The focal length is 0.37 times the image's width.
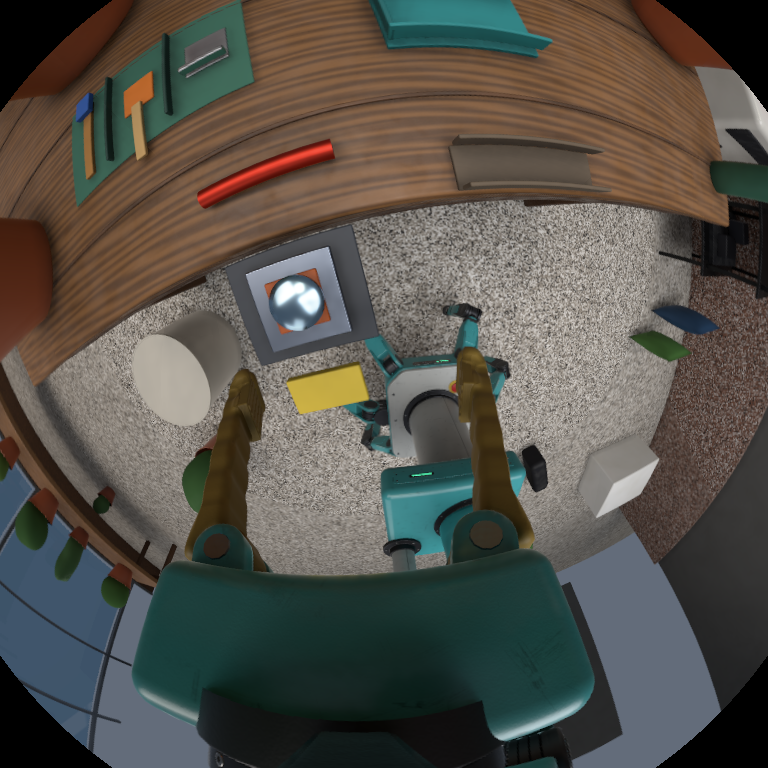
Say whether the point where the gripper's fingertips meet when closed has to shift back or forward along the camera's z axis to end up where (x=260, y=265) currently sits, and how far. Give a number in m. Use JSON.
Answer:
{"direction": "forward", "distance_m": 0.073}

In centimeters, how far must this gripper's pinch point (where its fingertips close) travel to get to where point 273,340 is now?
14.9

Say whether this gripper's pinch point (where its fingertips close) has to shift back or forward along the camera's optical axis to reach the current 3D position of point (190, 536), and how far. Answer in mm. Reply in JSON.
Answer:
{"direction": "back", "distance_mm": 109}

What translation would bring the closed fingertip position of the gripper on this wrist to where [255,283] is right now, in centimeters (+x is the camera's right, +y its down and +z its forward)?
(-11.0, -9.6, 7.3)

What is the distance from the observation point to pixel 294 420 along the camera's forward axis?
140.1cm

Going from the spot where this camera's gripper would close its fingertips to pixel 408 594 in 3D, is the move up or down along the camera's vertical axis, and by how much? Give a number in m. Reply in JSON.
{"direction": "down", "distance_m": 0.044}

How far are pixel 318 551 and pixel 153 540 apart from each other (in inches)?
84.92

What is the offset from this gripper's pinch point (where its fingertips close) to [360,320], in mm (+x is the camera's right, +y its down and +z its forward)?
(-7, -62, 110)

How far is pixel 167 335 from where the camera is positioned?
787 mm

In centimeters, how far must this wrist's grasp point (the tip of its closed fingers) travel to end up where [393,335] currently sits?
106.0

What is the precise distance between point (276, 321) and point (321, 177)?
0.15m

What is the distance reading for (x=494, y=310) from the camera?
3.863 ft

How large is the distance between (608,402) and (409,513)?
177.2 cm

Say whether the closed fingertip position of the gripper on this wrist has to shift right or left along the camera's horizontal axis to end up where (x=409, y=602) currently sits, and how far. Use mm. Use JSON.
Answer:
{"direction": "right", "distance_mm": 22}

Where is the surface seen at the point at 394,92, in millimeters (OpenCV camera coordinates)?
(10, -287, 173)

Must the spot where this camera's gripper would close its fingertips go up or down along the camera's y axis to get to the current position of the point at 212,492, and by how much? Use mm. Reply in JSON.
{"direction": "down", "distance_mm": 42}

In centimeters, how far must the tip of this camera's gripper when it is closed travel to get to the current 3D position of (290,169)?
20.8

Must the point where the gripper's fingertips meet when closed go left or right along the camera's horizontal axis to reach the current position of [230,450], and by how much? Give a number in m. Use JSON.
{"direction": "left", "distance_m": 0.048}

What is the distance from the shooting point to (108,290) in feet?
0.78

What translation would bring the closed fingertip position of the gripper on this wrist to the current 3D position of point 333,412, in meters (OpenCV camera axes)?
(-0.234, 0.145, 1.213)
